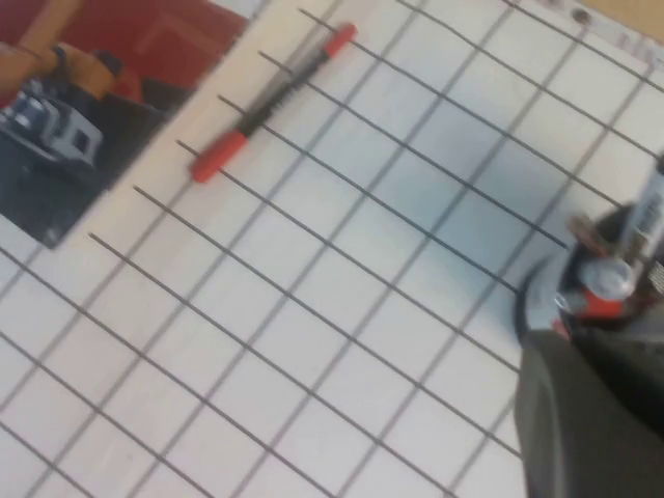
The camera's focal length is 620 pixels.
Input: Does the red pen near (272, 102) lie beyond 900 mm of the camera? True or false?
Output: False.
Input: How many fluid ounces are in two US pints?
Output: 32 US fluid ounces
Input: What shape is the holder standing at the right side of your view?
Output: Round, like a cup
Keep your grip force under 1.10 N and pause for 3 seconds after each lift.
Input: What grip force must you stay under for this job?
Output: I must keep my grip force under 1.10 N.
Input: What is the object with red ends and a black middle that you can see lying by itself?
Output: It is a pen or marker.
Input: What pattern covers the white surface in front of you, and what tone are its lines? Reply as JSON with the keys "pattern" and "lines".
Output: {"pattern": "grid", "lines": "dark"}
Input: How far off is point (256, 292) from whoever took this picture? Roughly is fine.
Output: Depth: 382 mm.
